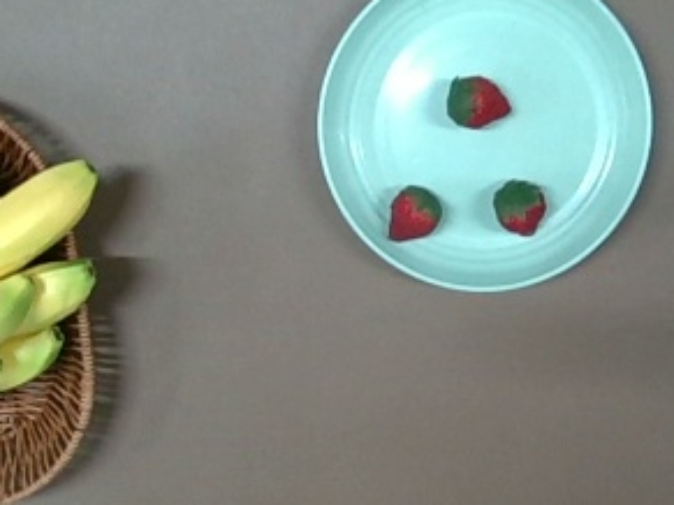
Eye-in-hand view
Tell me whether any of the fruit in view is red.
Yes, the strawberries are red.
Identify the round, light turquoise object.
It is a plate.
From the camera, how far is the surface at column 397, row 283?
22.8 inches
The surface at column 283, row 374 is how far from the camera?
23.6 inches
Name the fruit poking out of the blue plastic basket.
Bananas, but the basket is brown wicker.
